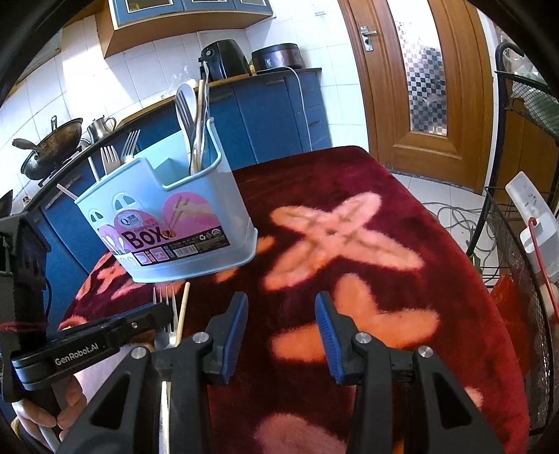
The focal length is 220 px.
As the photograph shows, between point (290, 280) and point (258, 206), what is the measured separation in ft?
0.49

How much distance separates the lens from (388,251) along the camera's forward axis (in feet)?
0.57

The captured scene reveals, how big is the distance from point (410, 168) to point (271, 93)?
1.02 m

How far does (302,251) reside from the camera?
0.679 ft

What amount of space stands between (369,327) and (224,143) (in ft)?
2.85

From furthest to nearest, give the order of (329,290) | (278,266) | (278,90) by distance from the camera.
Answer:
(278,90) > (278,266) > (329,290)

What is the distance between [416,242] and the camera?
172 mm

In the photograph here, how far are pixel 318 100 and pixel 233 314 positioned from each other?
1.51 m

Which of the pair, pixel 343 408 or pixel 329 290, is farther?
pixel 329 290

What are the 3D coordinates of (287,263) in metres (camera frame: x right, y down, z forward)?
(0.008, 0.034, 0.199)

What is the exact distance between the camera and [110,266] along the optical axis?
299mm

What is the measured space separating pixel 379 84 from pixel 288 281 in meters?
1.41

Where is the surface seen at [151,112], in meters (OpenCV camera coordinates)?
(-0.415, -0.384, 0.541)

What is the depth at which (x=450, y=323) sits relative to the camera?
102mm

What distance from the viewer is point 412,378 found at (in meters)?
0.06

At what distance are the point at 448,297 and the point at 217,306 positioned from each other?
191 mm

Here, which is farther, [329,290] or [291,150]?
[291,150]

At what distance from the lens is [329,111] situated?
1.36m

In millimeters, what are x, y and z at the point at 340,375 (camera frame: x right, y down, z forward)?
(23, 54, 62)

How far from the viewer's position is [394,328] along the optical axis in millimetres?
116

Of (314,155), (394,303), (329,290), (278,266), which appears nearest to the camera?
(394,303)

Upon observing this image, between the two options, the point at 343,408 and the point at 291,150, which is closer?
the point at 343,408

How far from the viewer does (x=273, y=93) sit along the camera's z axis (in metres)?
0.96
